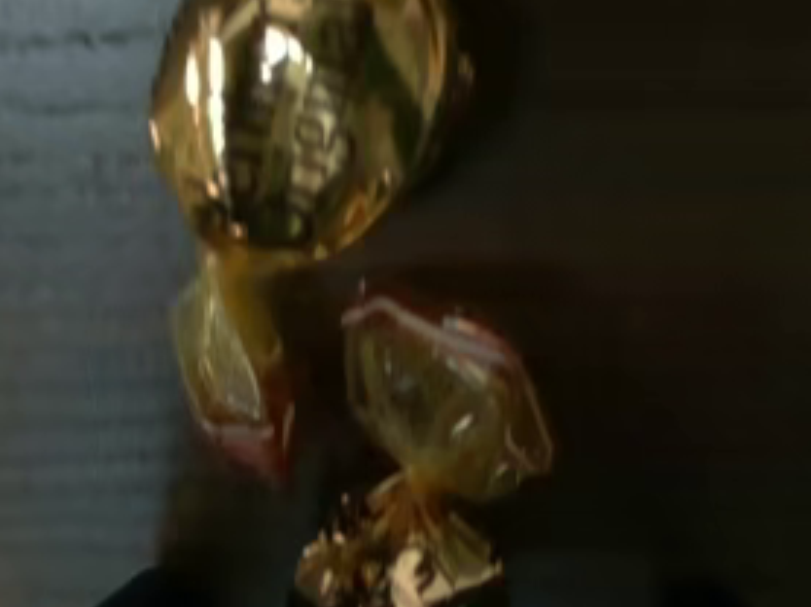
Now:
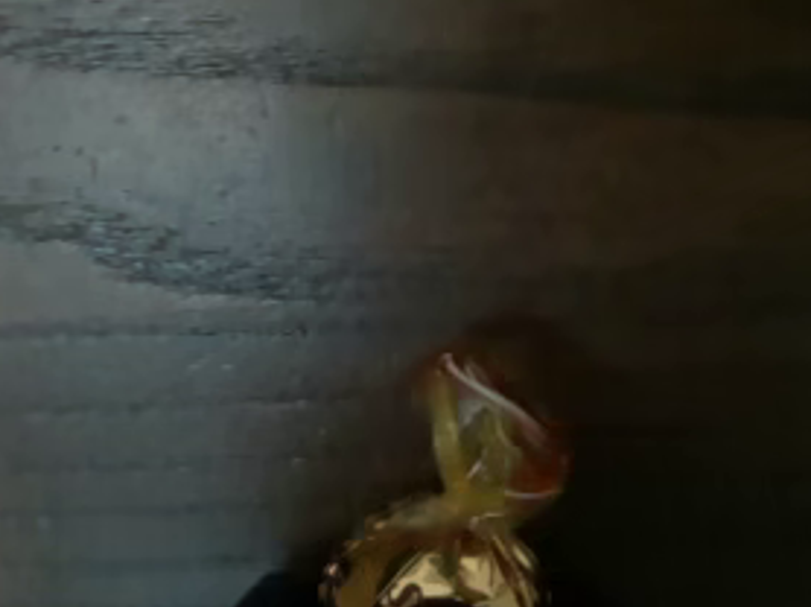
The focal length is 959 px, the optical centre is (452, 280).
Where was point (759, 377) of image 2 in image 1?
out of view
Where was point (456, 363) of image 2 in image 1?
moved
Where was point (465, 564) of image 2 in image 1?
moved
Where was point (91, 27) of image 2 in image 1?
out of view
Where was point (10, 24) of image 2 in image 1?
out of view
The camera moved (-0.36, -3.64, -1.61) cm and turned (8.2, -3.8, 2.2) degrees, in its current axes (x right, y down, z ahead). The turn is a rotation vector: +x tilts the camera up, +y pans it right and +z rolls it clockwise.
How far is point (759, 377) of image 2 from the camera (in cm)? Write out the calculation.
Same point in image 1: out of view, so can't triangulate
Depth by eye ≈ 9.1 cm
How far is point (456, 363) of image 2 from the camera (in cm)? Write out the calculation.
Same point in image 1: it moved, so can't triangulate
Depth by eye ≈ 9.1 cm
